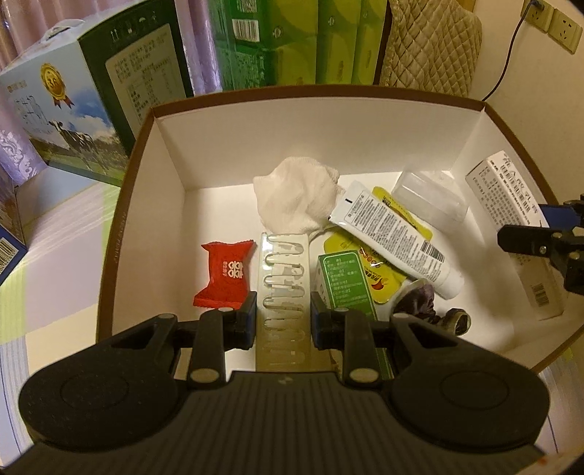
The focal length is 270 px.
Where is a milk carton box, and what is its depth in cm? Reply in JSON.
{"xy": [91, 95], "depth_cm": 17.1}
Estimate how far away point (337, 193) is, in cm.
23.7
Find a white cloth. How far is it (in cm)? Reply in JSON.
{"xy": [296, 197], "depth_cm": 24.9}
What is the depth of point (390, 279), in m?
0.228
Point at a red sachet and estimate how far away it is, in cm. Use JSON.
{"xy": [225, 274], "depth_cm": 22.8}
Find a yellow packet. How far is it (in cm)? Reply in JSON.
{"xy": [380, 281], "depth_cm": 22.8}
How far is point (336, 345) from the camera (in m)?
0.102
